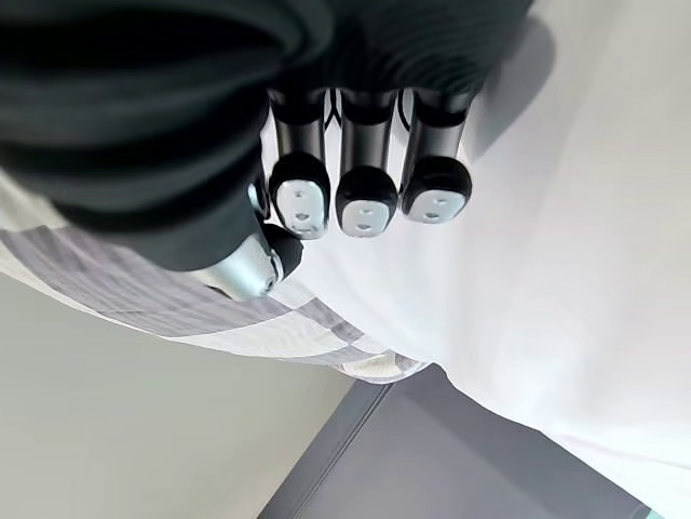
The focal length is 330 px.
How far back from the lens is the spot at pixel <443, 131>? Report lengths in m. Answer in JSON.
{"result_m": 0.085}
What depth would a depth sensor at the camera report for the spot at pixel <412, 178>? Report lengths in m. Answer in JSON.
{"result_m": 0.094}
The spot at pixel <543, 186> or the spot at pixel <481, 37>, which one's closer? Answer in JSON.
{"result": "spot at pixel <481, 37>"}
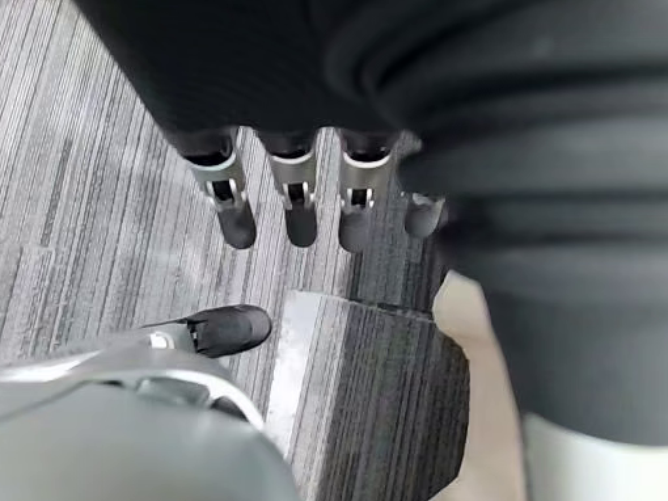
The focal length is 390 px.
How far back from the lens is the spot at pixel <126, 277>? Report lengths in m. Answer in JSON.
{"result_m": 0.501}
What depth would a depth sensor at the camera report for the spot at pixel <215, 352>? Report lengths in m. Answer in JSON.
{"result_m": 0.495}
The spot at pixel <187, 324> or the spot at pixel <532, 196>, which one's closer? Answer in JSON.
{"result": "spot at pixel <532, 196>"}
